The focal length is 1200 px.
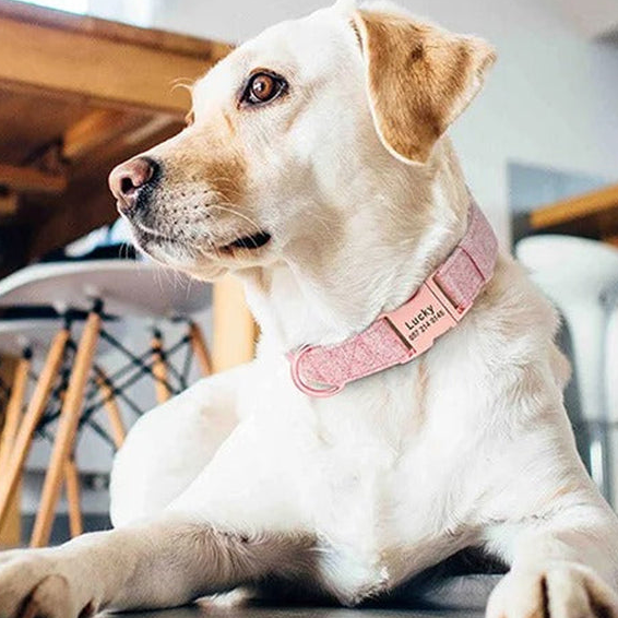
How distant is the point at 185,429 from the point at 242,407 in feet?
0.23

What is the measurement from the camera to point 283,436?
108cm

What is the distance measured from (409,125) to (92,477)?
305cm

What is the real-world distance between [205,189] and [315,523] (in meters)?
0.31

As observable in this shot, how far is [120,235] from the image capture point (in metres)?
2.93

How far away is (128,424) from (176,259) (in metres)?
3.01

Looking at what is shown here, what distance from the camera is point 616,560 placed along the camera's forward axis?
0.88 meters

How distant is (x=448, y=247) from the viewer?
3.48 ft

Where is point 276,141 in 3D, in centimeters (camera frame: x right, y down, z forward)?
(-3, -15, 109)

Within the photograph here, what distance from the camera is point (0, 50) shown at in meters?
1.75

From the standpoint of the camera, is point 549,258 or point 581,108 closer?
point 549,258

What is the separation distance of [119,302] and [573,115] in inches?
131

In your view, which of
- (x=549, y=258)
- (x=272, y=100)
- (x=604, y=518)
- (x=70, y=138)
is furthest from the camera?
(x=549, y=258)

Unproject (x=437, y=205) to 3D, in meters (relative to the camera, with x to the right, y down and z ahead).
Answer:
(0.11, -0.09, 1.07)

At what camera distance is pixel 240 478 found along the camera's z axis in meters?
1.09

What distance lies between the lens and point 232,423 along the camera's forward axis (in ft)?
4.63

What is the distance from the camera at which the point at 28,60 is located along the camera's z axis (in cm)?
177

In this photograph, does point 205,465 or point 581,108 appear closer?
point 205,465

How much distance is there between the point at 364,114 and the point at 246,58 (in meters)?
0.14

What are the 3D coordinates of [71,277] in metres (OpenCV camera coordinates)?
(-0.45, -0.06, 2.29)

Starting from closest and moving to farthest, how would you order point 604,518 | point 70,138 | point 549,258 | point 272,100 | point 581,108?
point 604,518 < point 272,100 < point 70,138 < point 549,258 < point 581,108

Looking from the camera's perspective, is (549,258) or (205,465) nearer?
(205,465)

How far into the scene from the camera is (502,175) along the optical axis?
4909 mm
